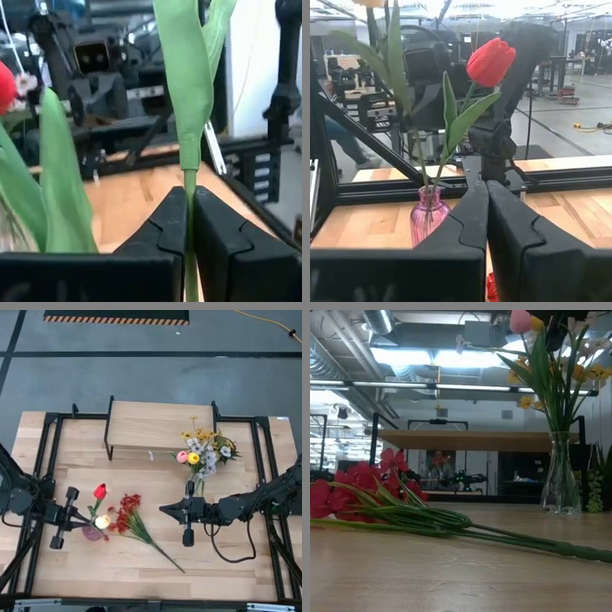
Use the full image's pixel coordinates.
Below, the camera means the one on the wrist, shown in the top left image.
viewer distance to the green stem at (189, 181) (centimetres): 10.0
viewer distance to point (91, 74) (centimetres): 35.6
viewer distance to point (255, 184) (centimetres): 81.0
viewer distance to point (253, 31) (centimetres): 305.0
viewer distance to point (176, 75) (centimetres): 10.3
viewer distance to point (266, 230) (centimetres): 45.2
